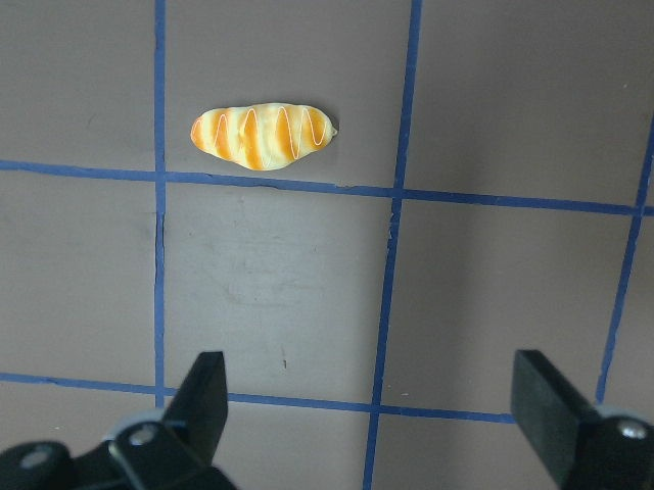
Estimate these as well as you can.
> For this image, determine the depth of point <258, 192>.
[a] 19.0 inches [b] 39.8 inches
[a] 19.0 inches
> Please report the distance between the lens and point <127, 408>.
[a] 67.9 inches [b] 21.3 inches [c] 38.0 inches
[b] 21.3 inches
> Estimate how far from the lens point <7, 65> is.
[a] 18.2 inches [b] 10.6 inches [c] 31.3 inches
[a] 18.2 inches
> Depth estimate for point <157, 401>, please.
[a] 21.1 inches [b] 14.5 inches
[a] 21.1 inches
> Now find how far point <127, 408> is from point <10, 238>.
[a] 5.9 inches [b] 8.8 inches
[b] 8.8 inches
> What's the distance to point <481, 470> from the camera position?
[a] 21.4 inches [b] 5.6 inches [c] 41.7 inches [d] 10.9 inches
[a] 21.4 inches
> i need the depth for point <71, 406>
[a] 44.6 inches [b] 21.3 inches
[b] 21.3 inches
